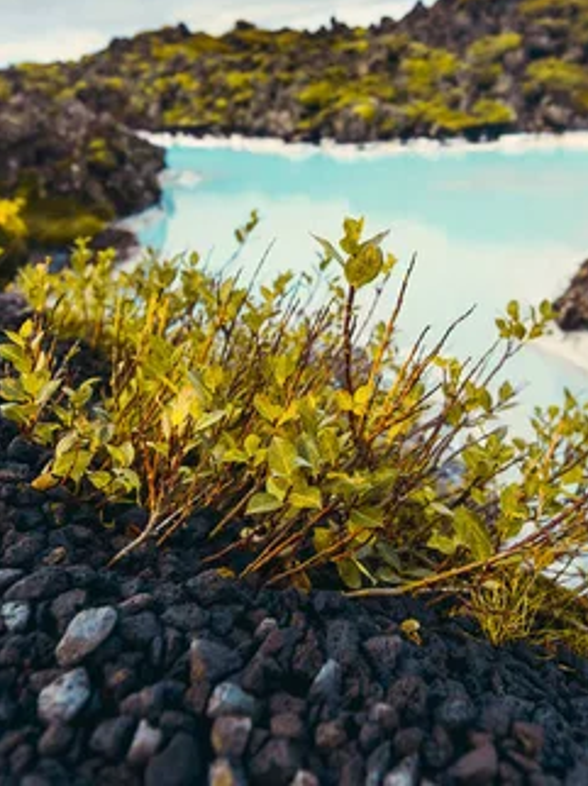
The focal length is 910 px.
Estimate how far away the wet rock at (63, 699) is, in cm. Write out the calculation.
Edge pixels: (67, 671), (67, 722)
True span ≈ 2.8 cm
Apparent span = 722 − 671 = 51 px
Distance from the camera = focal length × true span / apparent span = 910 × 2.8 / 51 = 50.0 cm
